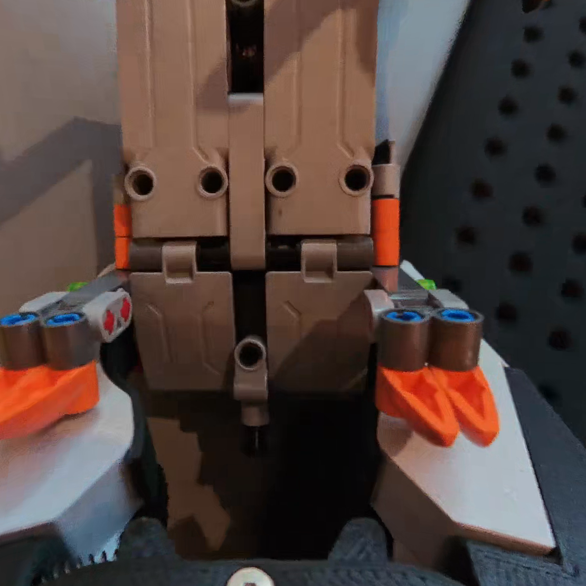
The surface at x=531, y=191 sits 18.0 cm from the camera.
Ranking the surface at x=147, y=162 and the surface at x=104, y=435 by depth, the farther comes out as the surface at x=147, y=162.
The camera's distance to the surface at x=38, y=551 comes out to 5.5 cm.
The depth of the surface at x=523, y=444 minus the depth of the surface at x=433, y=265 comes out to -8.7 cm.
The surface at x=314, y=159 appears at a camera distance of 9.7 cm.
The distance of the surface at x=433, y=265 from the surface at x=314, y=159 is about 8.1 cm.
